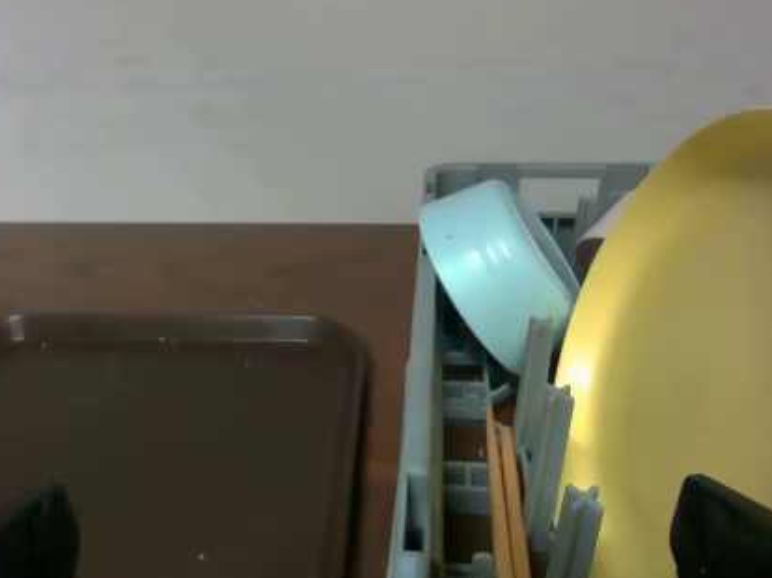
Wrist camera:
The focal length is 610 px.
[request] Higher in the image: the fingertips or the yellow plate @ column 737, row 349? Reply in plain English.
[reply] The yellow plate @ column 737, row 349 is higher in the image.
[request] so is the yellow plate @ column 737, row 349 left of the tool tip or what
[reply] no
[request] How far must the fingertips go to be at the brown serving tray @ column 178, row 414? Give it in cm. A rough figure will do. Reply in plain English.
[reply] About 30 cm from the brown serving tray.
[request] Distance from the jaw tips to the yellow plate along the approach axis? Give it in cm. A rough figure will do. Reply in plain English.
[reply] Around 12 cm forward.
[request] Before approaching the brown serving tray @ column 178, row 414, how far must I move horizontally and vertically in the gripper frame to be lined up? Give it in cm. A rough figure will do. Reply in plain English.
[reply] Move the gripper 11 cm left and 14 cm down.
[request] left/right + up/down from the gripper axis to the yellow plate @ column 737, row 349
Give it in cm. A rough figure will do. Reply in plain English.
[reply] Aligning the claw with the yellow plate @ column 737, row 349 in the tool frame takes 14 cm right and 3 cm down.
